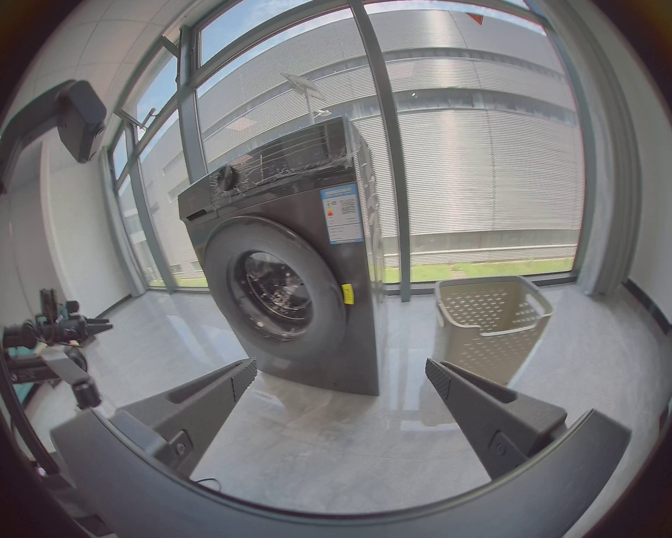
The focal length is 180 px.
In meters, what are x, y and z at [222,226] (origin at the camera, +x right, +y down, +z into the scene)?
(-0.309, -0.114, 0.436)

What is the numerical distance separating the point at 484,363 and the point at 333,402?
1.806ft

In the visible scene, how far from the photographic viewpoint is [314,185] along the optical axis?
1.062ft

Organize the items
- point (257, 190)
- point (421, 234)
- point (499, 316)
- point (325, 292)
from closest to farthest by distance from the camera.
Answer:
1. point (257, 190)
2. point (325, 292)
3. point (499, 316)
4. point (421, 234)

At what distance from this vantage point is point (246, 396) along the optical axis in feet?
2.135

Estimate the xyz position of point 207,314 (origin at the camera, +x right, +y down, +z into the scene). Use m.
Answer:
(-1.151, 0.405, 1.378)

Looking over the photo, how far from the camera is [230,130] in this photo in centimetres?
100.3

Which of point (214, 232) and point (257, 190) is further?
point (214, 232)

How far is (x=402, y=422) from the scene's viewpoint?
479mm

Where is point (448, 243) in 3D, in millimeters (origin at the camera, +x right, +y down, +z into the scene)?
(675, -151, 987)

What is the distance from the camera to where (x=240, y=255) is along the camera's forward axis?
0.472 meters

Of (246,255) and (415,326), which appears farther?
(415,326)

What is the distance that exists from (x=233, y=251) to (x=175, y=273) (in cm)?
240.1

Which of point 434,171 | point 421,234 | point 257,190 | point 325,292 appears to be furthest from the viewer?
point 421,234

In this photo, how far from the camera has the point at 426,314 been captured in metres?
0.960

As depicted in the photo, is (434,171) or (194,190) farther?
(434,171)

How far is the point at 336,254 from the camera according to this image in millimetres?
377

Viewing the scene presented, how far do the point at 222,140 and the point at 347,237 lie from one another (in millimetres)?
1446

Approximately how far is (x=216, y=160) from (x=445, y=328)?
1.774m

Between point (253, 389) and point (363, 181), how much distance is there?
905mm

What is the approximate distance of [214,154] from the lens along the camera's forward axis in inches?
44.20

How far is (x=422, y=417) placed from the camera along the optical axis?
0.475 metres

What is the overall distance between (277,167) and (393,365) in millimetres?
815
